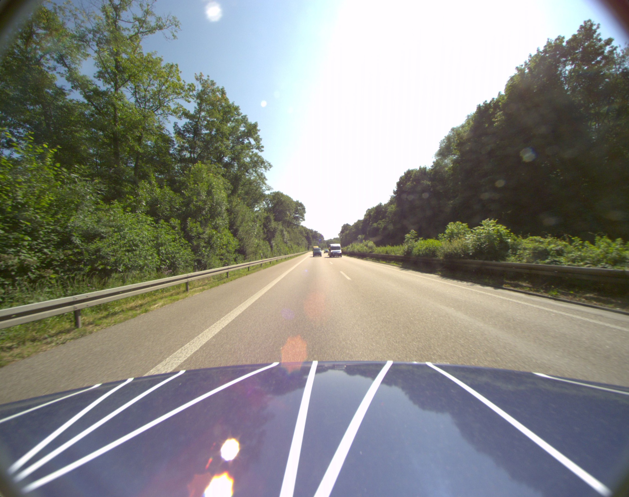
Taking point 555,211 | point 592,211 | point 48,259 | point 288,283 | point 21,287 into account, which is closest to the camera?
point 21,287

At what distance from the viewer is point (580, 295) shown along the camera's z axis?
5.81m

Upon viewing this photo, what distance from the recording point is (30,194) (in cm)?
692

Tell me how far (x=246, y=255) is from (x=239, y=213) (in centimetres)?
427

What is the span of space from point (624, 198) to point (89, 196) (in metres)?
32.9

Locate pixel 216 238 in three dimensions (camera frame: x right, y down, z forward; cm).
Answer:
(-698, -84, 1549)

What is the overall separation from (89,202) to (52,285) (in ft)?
10.2

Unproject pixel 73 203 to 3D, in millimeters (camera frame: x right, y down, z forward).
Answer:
(-8381, -1649, 7642)

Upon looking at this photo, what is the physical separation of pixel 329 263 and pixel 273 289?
14855 mm

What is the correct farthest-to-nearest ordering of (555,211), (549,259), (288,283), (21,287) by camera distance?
1. (555,211)
2. (288,283)
3. (549,259)
4. (21,287)

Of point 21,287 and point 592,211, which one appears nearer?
point 21,287

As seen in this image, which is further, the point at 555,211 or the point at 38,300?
the point at 555,211

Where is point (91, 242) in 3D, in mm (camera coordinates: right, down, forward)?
(-7967, -302, 7842)

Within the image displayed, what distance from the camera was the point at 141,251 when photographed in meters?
9.11

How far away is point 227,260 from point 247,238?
576 cm

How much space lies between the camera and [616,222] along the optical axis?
17185 mm

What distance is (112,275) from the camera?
312 inches

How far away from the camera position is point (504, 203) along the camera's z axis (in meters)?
25.6

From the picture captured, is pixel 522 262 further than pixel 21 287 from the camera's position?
Yes

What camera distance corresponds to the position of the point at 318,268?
18463 millimetres

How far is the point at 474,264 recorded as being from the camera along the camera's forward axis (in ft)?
30.9

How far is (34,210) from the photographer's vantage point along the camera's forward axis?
6.26 metres

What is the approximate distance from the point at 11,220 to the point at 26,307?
2.28 metres
